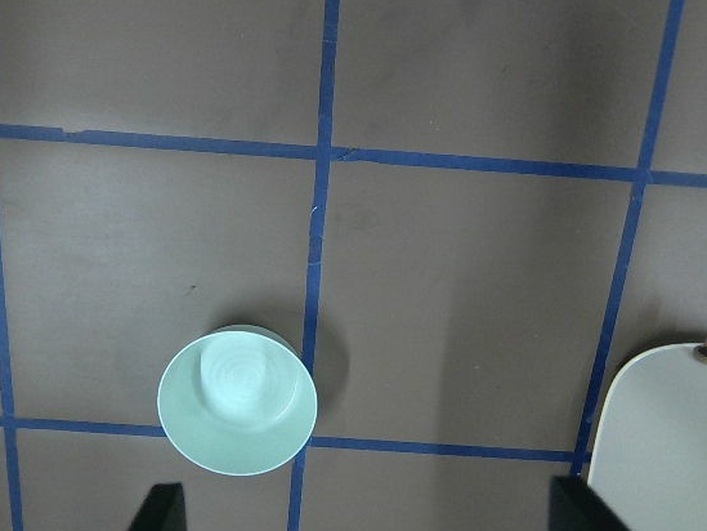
true width of the mint-green bowl: 11.5 centimetres
